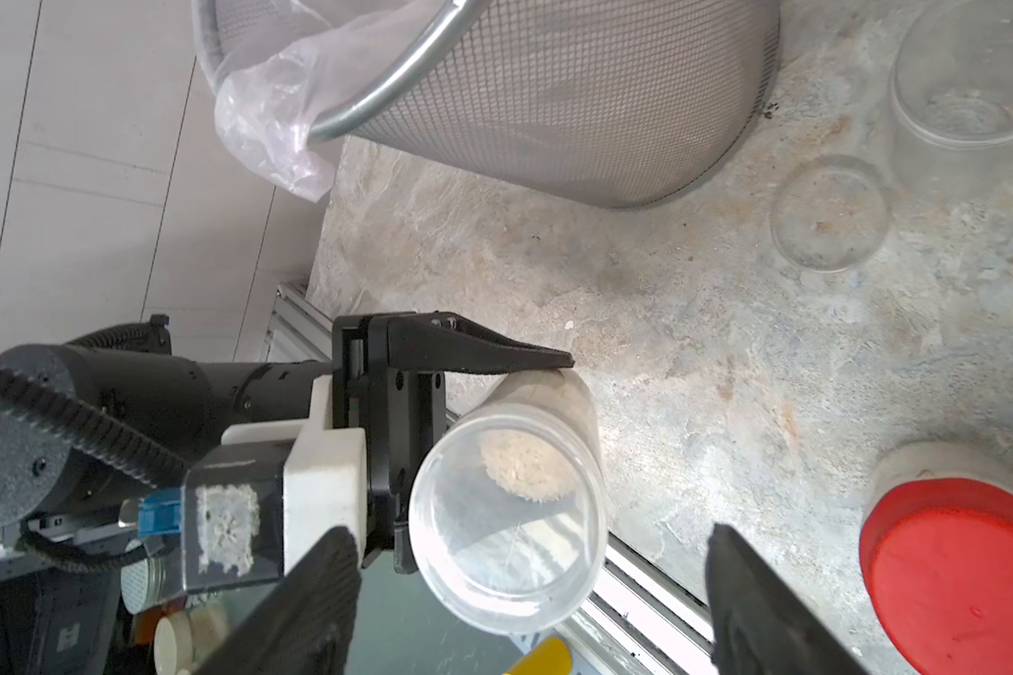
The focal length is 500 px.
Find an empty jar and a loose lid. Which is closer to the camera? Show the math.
Empty jar: pixel (985, 63), depth ≈ 20.5 cm
Loose lid: pixel (828, 214), depth ≈ 33.0 cm
Depths: 20.5 < 33.0
Closer: empty jar
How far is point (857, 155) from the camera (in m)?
0.32
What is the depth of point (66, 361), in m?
0.18
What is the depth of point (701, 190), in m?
0.38
